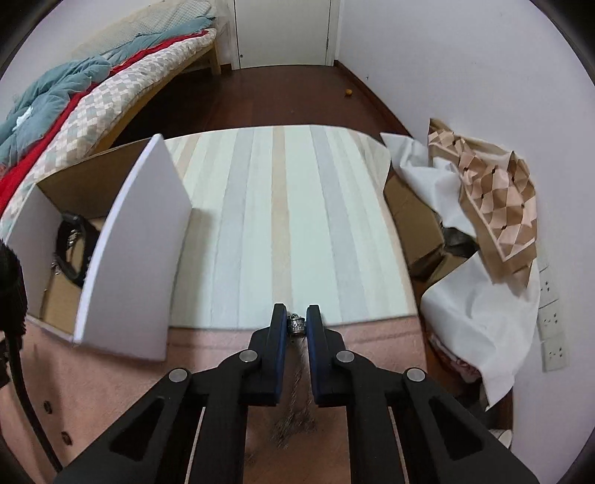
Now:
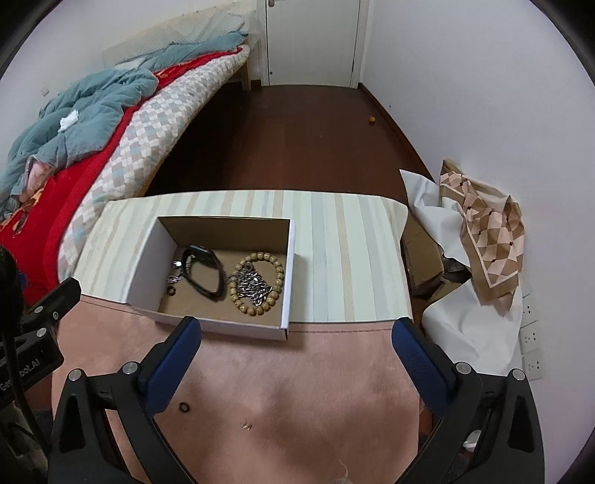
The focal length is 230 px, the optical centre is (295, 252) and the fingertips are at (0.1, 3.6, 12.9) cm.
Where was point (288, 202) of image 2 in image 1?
[203, 144]
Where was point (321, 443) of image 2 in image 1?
out of view
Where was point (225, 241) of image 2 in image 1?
[106, 202]
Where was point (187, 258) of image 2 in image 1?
[71, 234]
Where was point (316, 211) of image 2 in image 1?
[241, 147]
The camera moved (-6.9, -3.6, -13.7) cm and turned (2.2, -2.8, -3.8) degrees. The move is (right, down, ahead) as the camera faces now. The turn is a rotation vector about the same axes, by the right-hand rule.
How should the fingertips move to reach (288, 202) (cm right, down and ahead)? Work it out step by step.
Same point in image 1: (203, 144)
Lens distortion: too large to triangulate
Estimated depth ~ 36.0 cm
Right of the camera ~ -1.1 cm
Down from the camera ~ -8.0 cm
Offset = (right, down, depth) - fingertips = (-1.1, -8.0, 36.0) - (0.1, 3.6, 12.9) = (-1.2, -11.6, 23.1) cm
Between the fingers? no
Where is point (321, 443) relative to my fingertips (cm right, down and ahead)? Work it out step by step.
Same point in image 1: out of view, so can't triangulate
Estimated depth ~ 18.8 cm
Right of the camera ~ 2.9 cm
Down from the camera ~ 21.1 cm
Offset = (right, down, depth) - fingertips = (2.9, 21.1, 18.8) - (0.1, 3.6, 12.9) = (2.8, 17.5, 5.9) cm
Between the fingers? no
